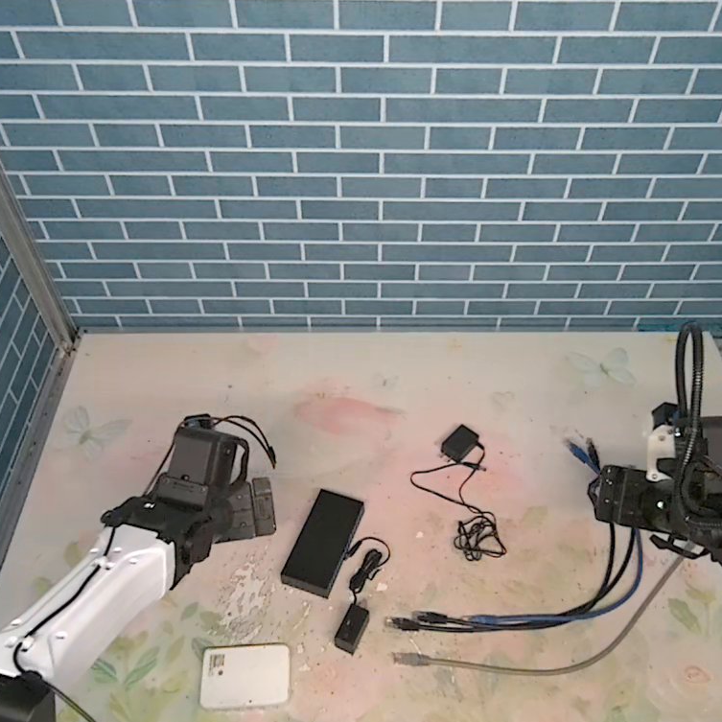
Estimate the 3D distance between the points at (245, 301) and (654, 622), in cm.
81.1
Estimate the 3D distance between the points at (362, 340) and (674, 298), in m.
0.550
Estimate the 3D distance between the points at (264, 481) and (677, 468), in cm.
45.5
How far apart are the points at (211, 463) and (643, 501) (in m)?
0.474
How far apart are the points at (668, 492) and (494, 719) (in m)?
0.338
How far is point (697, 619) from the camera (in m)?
0.910
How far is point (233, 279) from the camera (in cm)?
120.3
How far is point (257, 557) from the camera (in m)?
0.968
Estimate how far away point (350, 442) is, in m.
1.099
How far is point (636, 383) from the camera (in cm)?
118.0
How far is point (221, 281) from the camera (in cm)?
119.7
